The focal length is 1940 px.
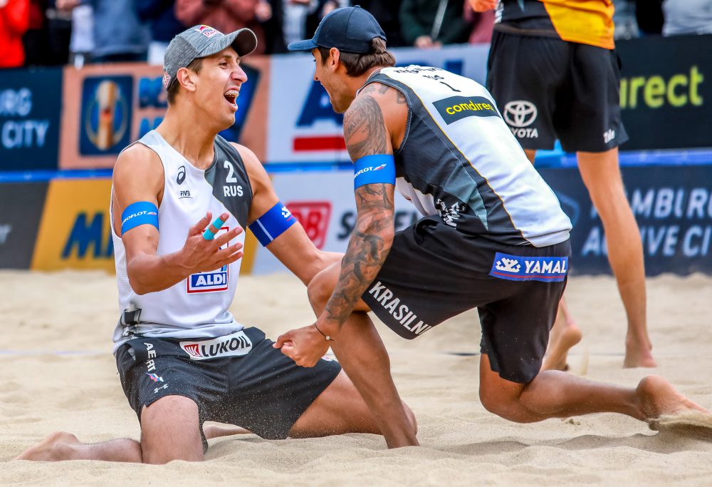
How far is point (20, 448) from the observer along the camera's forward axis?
7027 mm

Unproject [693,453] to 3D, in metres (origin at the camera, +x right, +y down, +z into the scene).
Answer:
(1.03, 0.64, 5.95)

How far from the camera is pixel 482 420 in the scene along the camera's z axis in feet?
25.8

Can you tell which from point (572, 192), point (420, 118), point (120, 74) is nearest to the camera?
point (420, 118)

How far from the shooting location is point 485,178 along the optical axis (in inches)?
248

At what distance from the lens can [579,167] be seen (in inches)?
373

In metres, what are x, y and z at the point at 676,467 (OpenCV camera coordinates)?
(0.93, 0.65, 5.64)

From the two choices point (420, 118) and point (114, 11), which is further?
point (114, 11)

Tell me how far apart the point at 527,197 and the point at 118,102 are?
10.3 m

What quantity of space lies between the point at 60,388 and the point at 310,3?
303 inches

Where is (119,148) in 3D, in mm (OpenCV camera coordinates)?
(-1962, -787, 16141)

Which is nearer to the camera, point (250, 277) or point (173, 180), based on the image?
point (173, 180)

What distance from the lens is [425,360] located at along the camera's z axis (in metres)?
10.3

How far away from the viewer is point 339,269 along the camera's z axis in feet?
21.4

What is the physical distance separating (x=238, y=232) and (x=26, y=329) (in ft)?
20.7

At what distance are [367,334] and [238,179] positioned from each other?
1190 mm

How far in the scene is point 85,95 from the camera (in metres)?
16.5

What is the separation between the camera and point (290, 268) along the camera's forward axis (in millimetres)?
7801

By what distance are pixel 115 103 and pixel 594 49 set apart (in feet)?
25.6

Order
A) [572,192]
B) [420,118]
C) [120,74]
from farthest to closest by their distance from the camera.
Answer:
[120,74]
[572,192]
[420,118]

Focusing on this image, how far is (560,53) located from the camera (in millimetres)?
9055

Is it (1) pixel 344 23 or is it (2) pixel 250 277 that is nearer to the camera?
(1) pixel 344 23

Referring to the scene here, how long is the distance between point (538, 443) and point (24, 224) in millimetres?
10329
